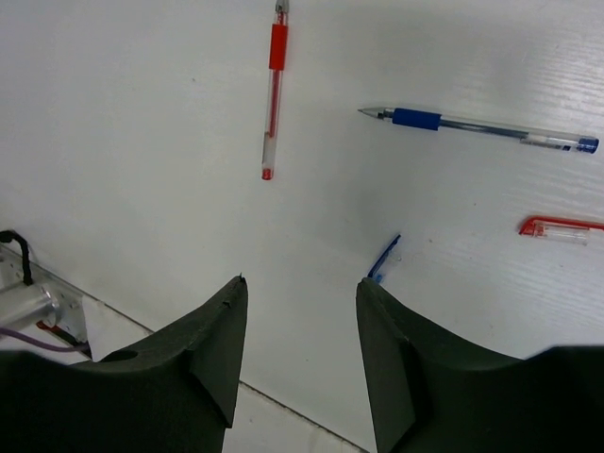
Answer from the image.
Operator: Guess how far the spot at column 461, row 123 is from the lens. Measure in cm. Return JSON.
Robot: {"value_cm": 23}
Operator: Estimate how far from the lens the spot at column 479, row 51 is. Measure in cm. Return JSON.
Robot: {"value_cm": 21}
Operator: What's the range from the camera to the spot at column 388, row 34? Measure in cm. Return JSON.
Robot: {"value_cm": 23}
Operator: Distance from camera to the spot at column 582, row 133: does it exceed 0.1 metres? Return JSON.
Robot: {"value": true}
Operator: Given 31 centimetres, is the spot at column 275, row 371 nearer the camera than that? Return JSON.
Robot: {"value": false}
